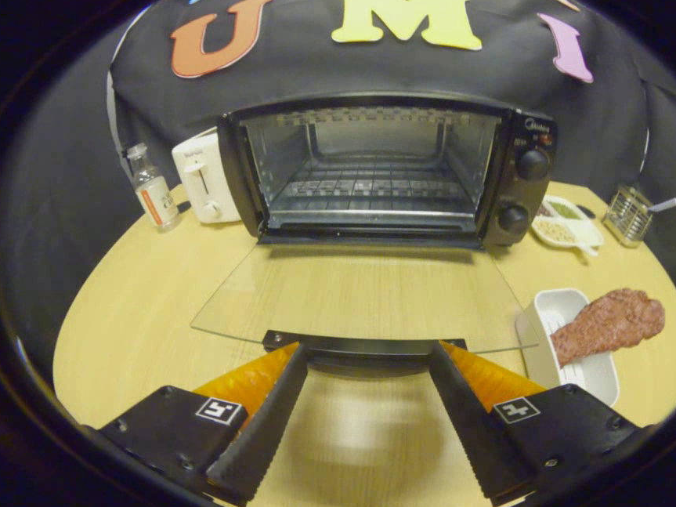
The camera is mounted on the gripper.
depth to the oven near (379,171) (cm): 38.1
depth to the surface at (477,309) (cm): 22.5
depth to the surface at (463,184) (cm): 29.4
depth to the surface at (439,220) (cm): 28.0
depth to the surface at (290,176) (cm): 35.3
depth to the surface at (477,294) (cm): 24.1
